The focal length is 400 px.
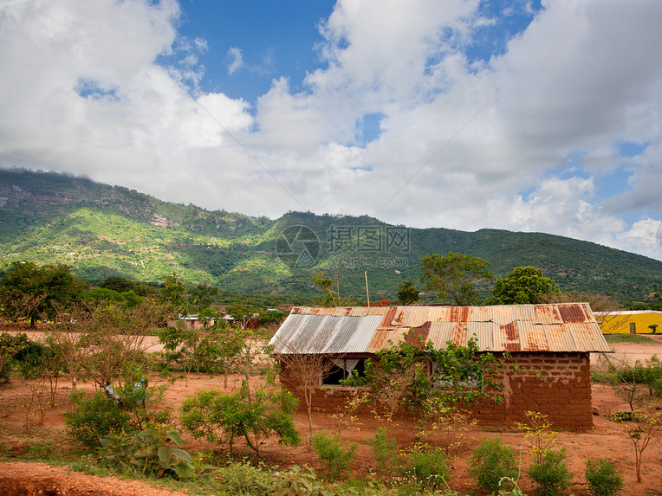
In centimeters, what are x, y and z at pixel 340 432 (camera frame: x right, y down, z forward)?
(25, 491, 1058)

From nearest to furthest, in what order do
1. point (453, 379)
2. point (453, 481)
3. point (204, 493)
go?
1. point (204, 493)
2. point (453, 481)
3. point (453, 379)

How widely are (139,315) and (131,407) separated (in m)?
7.32

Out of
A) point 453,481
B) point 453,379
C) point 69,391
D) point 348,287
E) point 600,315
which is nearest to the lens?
point 453,481

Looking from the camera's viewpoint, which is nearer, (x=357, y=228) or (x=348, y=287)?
(x=348, y=287)

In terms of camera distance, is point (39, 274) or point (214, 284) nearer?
point (39, 274)

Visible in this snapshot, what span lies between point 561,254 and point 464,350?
66.4 meters

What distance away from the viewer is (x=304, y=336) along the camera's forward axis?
13148 mm

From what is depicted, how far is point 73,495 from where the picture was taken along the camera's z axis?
4909 mm

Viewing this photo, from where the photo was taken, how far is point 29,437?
9717mm

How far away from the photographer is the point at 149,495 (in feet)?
16.8

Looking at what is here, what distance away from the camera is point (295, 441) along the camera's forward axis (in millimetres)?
8461

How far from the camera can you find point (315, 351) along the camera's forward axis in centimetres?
1204

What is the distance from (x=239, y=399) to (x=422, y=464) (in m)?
3.92

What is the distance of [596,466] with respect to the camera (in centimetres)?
759

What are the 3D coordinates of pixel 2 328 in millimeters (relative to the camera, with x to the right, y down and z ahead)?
(-11052, 2725, 13756)

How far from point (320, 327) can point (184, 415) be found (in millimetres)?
5496

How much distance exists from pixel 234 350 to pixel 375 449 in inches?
366

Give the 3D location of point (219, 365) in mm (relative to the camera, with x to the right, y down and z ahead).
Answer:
(-5524, 5884, 20005)

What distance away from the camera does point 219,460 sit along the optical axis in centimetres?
844

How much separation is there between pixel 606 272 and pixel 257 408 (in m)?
70.8

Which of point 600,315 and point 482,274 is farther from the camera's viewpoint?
point 482,274

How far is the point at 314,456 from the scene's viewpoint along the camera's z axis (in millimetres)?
9098
